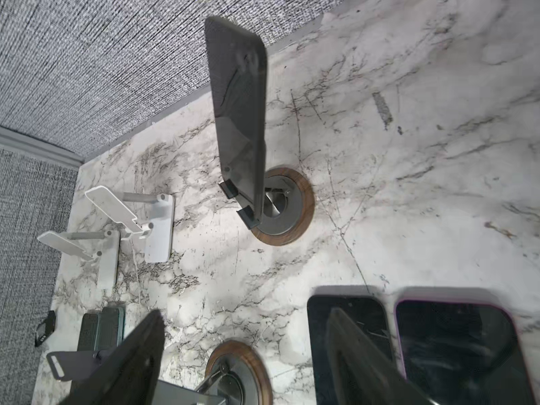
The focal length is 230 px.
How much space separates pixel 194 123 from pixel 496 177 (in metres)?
0.418

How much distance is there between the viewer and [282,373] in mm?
254

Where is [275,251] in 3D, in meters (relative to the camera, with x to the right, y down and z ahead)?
(0.004, 0.057, 0.289)

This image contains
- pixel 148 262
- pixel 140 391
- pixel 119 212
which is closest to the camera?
pixel 140 391

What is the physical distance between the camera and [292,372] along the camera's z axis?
0.818ft

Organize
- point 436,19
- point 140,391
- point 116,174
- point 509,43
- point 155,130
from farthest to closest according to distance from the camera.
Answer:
point 116,174
point 155,130
point 436,19
point 509,43
point 140,391

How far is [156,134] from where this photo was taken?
1.594ft

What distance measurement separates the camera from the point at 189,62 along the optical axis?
0.391 meters

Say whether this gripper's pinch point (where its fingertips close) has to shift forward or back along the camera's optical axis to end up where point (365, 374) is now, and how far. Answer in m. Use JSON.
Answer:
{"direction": "back", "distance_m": 0.019}

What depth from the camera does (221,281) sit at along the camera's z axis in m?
0.317

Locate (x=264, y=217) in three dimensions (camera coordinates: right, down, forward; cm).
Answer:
(-0.9, 1.7, 29.2)

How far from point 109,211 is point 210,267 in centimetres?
18.2

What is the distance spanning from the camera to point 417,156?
241 millimetres

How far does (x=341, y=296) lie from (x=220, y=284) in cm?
16.4

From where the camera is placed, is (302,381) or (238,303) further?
(238,303)

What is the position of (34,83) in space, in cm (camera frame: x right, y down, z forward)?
(-50.5, -23.7, 42.3)

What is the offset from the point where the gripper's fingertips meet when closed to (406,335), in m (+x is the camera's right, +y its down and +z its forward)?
(0.123, 0.056, 0.111)

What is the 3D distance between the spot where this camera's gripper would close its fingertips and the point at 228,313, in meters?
0.228

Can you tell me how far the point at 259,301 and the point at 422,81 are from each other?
0.953ft

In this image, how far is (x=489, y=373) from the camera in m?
0.183

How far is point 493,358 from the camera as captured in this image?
0.183 m

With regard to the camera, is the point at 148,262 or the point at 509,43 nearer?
the point at 509,43

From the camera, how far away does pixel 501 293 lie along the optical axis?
0.196 m

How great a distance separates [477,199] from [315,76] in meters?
0.222

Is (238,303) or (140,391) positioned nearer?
(140,391)

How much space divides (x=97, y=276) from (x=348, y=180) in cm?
55.1

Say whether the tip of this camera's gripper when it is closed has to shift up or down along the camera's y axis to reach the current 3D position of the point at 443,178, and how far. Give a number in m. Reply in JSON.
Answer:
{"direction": "up", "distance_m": 0.069}
